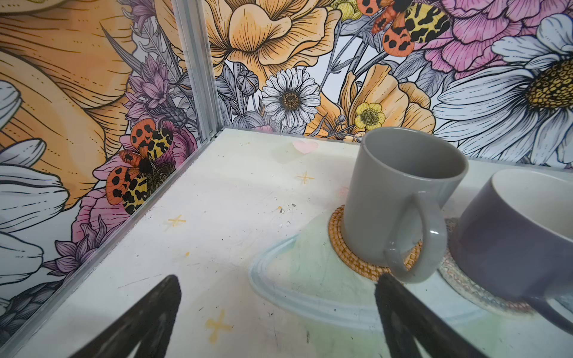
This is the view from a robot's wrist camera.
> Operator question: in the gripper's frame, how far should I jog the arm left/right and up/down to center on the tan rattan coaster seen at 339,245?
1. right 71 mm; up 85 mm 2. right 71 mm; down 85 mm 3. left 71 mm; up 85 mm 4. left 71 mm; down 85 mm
2
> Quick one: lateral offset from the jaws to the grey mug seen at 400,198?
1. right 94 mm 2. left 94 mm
1
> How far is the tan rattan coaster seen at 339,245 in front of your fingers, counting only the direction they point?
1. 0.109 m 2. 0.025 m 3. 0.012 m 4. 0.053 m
1
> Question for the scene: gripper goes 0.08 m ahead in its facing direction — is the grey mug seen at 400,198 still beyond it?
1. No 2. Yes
1
